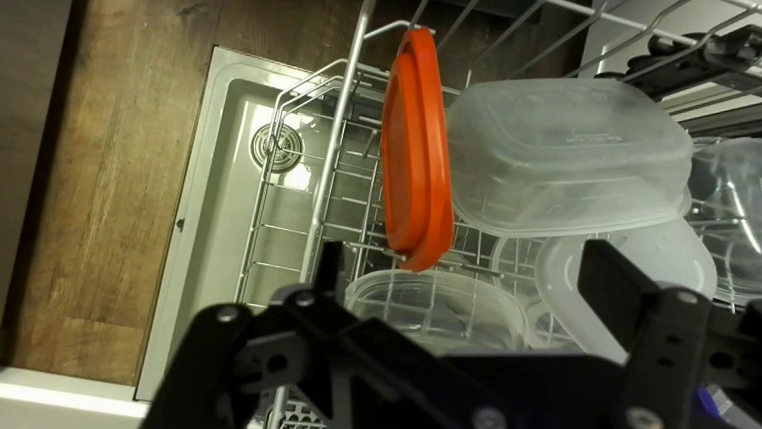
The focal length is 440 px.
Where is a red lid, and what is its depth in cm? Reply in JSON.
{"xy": [417, 155], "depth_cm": 25.3}
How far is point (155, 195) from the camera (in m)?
0.886
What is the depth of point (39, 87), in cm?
75.0
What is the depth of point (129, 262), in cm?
88.3
